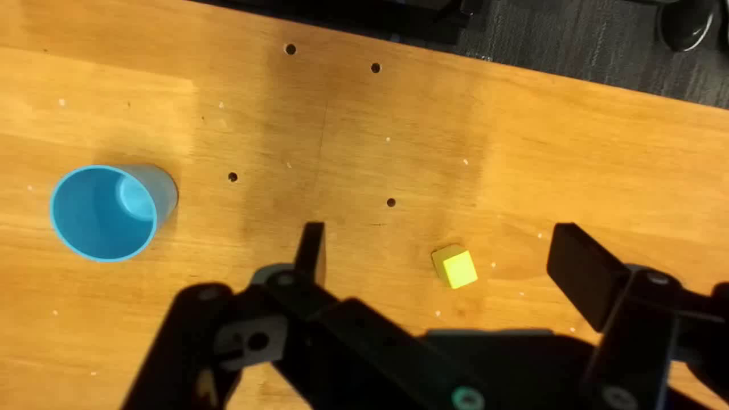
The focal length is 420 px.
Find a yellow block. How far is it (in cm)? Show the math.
Position in the image: (456, 268)
Edge pixels: (446, 246), (462, 286)
Size in the image = sqrt((462 - 446)^2 + (286 - 246)^2) = 43 px
True size: about 4.5 cm
Depth = focal length * true size / size in the image = 420 * 4.5 / 43 = 44.0 cm
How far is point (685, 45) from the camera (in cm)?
112.5
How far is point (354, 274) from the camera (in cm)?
44.3
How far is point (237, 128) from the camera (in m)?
0.401
